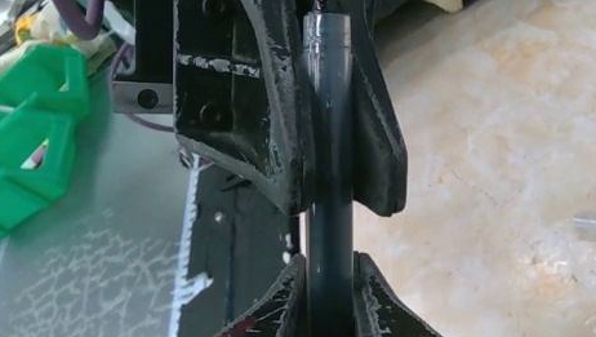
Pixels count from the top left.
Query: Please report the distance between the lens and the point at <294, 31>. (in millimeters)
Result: 119
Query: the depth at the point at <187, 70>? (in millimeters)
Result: 153
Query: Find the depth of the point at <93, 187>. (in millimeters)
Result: 722
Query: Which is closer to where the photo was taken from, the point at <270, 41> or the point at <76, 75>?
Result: point at <270, 41>
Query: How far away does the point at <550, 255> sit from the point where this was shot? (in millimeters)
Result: 325
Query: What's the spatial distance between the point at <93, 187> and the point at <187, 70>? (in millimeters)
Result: 613
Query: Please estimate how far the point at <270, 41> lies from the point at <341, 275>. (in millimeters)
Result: 51
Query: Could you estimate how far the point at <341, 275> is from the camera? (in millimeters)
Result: 117
